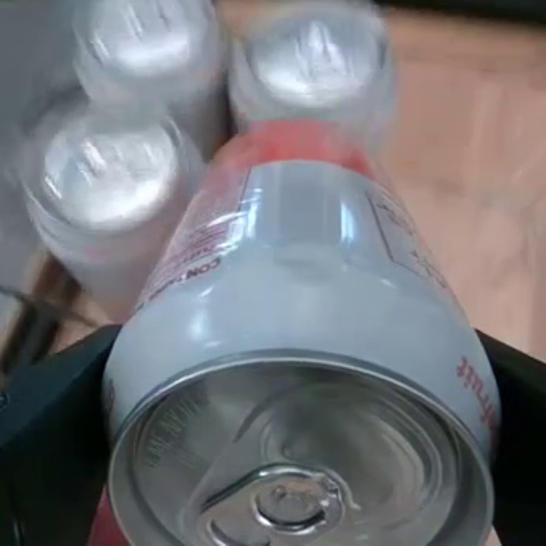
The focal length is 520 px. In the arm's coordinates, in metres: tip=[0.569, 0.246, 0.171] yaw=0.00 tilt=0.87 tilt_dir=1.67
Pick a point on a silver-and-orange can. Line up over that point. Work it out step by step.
Silver-and-orange can: at (318, 337)
Where the gripper would land: (265, 351)
Gap right in the picture ≈ 0.008 m
Gap up in the picture ≈ -0.012 m (measured parallel to the ground, though from here the point appears above the landing spot)
Picture right, in the arm's axes = (cos(yaw), sin(yaw)) = (cos(0.00), sin(0.00)) = (1.000, 0.000)
Picture up, in the arm's axes = (-sin(yaw), cos(yaw)) = (0.000, 1.000)
Move = gap right × picture right + gap up × picture up = 0.008 × (1.000, 0.000) + (-0.012) × (0.000, 1.000) = (0.008, -0.012) m
Target = tip + move = (0.569, 0.246) + (0.008, -0.012) = (0.577, 0.234) m
Length of the move = √(0.008² + (-0.012)²) = 0.014 m
Lined up already (within 0.02 m)? 0.014 < 0.02, so yes
